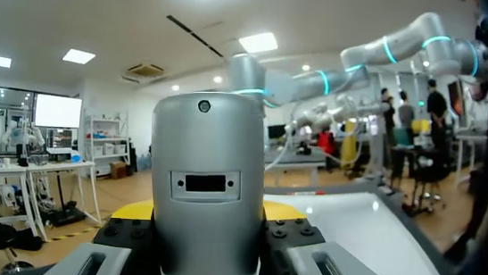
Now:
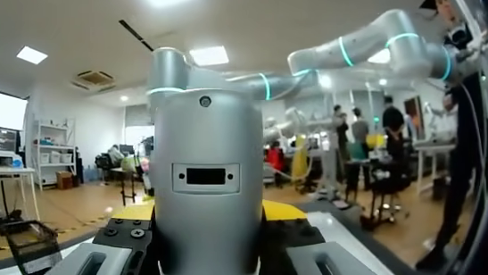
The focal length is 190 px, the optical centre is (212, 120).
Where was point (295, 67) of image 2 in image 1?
[347, 63]
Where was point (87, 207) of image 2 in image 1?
[141, 194]
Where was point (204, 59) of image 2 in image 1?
[254, 46]
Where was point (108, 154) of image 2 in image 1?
hidden
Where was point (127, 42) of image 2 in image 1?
[176, 35]
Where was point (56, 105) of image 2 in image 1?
[108, 100]
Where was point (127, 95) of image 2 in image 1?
[178, 85]
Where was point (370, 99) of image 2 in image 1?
[415, 82]
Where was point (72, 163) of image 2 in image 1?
[126, 153]
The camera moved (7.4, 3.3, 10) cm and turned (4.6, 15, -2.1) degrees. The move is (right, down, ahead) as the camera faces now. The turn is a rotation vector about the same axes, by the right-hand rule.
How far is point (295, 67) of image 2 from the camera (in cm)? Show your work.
In image 1: (347, 63)
Lens distortion: too large to triangulate
Estimated depth ≈ 60.3 cm
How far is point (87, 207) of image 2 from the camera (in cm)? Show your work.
In image 1: (141, 194)
Lens distortion: too large to triangulate
Estimated depth ≈ 234.3 cm
